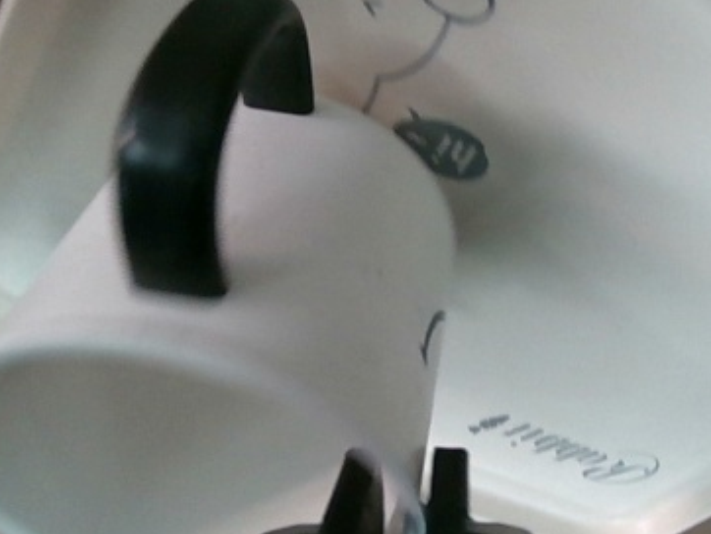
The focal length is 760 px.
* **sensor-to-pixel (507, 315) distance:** 25 cm
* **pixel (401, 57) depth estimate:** 18 cm
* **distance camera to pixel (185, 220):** 11 cm
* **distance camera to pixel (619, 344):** 25 cm
